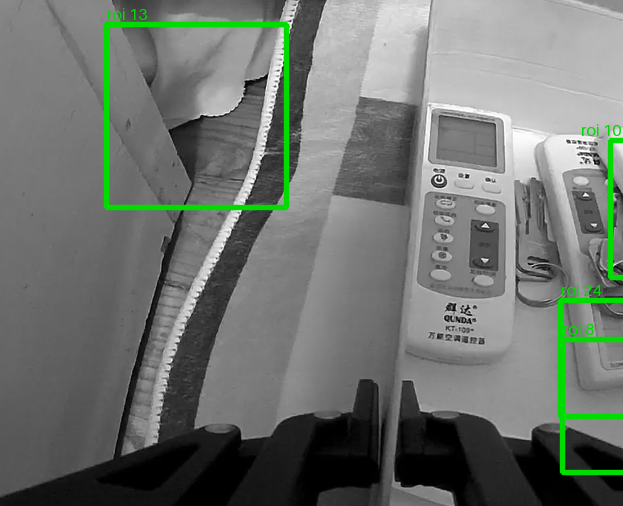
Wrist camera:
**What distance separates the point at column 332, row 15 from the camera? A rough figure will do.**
0.27 metres

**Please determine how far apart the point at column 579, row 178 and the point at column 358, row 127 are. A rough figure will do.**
0.12 metres

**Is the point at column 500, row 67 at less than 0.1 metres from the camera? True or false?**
False

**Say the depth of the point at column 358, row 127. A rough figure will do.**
0.27 metres

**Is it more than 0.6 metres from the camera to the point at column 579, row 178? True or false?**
False

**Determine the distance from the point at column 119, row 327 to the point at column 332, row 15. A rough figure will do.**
0.20 metres

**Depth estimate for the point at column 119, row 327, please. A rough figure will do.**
0.21 metres

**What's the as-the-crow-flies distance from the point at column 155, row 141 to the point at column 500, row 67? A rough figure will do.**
0.18 metres

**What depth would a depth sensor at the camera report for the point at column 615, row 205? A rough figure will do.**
0.23 metres

